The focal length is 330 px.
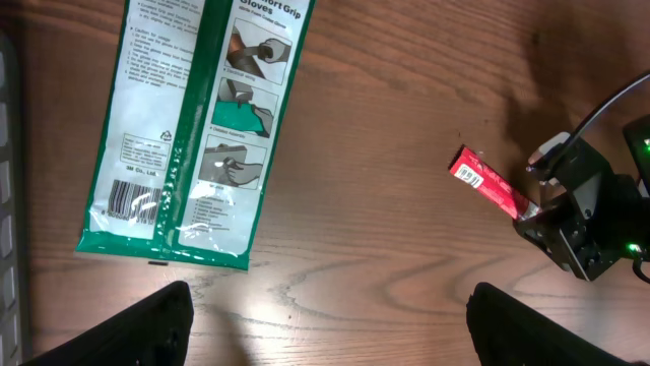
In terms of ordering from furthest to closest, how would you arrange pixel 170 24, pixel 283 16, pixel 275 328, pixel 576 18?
pixel 576 18 → pixel 275 328 → pixel 283 16 → pixel 170 24

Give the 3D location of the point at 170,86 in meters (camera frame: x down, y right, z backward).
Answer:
(-0.076, -0.124, -0.257)

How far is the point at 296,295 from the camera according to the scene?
1.129ft

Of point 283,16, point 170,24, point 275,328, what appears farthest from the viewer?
point 275,328

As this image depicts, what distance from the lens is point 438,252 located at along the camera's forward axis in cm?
38.8

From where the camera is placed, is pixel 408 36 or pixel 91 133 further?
pixel 408 36

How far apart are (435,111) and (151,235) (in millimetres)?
296

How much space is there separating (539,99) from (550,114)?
27 mm

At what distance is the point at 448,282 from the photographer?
401 millimetres

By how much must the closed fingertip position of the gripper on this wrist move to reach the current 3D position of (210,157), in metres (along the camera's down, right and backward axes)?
(-0.056, -0.096, -0.179)

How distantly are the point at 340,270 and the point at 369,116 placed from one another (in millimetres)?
164

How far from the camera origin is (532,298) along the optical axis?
45.3 centimetres

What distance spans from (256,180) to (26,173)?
0.573 feet

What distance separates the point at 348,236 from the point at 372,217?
32 millimetres

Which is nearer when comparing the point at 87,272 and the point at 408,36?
the point at 87,272

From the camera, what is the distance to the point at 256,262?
1.062 ft

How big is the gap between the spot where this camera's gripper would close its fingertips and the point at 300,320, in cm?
28.2

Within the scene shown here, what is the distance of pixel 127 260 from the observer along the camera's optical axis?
0.943ft

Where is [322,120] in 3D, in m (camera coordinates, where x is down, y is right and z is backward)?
(-0.060, -0.005, -0.314)

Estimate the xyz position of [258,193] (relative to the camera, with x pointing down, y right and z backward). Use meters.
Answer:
(0.009, -0.062, -0.297)

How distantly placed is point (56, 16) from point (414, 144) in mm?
321

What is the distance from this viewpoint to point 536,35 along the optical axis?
0.366 m

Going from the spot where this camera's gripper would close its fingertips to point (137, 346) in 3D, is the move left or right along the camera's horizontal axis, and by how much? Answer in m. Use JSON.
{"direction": "left", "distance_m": 0.040}

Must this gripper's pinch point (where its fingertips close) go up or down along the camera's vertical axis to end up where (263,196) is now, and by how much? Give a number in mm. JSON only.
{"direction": "up", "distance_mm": 22}

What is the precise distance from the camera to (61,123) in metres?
0.252

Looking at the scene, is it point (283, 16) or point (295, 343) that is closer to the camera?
point (283, 16)

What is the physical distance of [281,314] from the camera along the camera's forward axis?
344 mm
